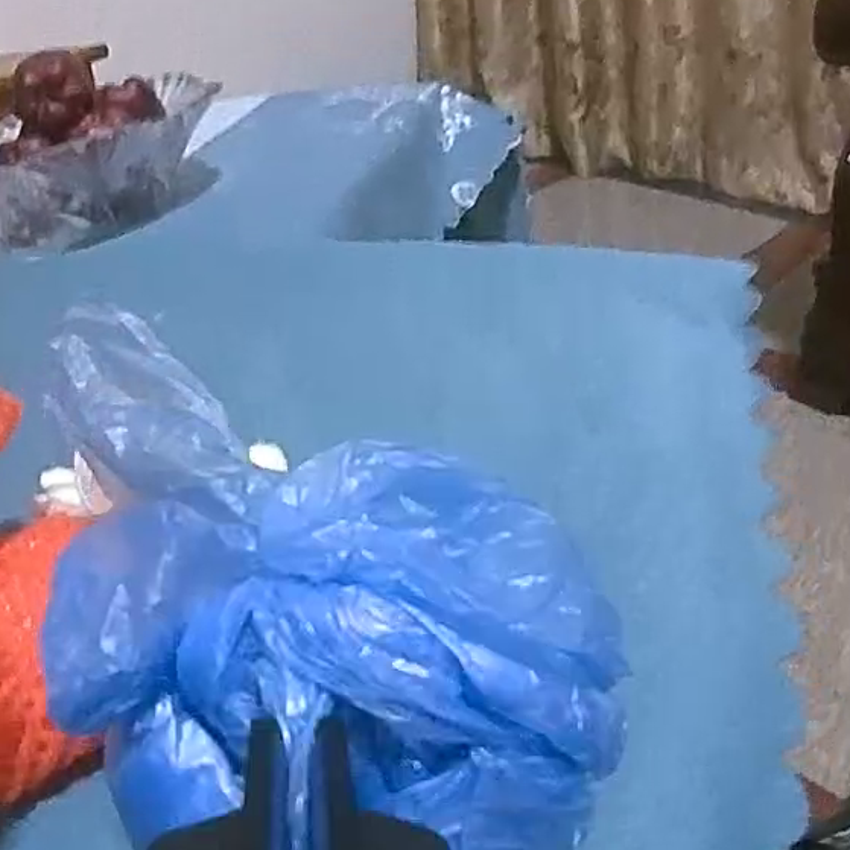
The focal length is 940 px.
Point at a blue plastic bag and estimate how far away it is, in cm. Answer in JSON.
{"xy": [377, 580], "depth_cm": 13.2}
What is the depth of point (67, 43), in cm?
177.8
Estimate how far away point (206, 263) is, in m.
0.574
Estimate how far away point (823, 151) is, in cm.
171.7
